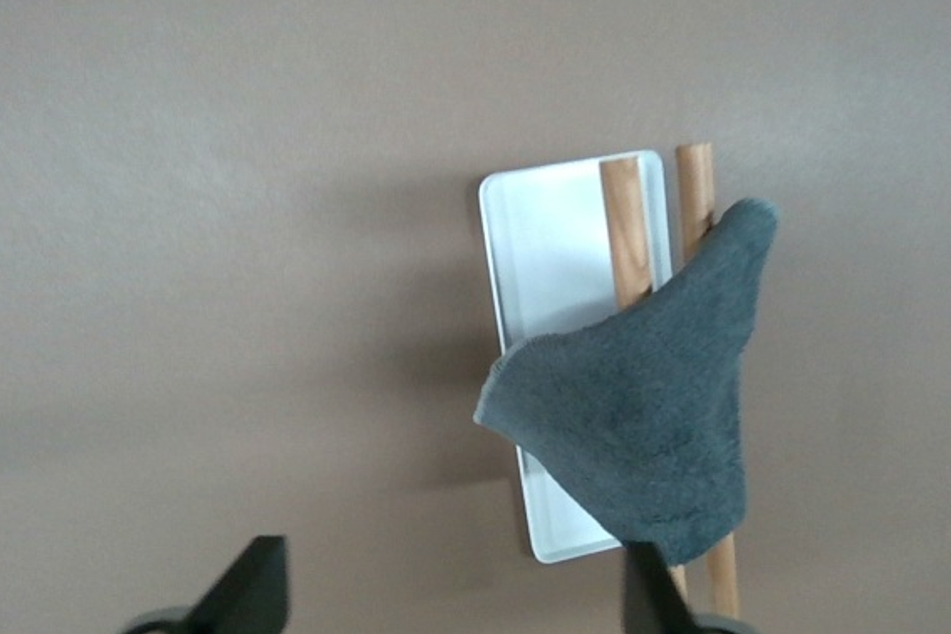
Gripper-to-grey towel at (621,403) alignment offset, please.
59 mm to the right and 28 mm up to line up with the grey towel.
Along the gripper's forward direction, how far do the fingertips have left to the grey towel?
Around 99 mm forward.
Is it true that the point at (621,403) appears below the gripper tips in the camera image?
No.
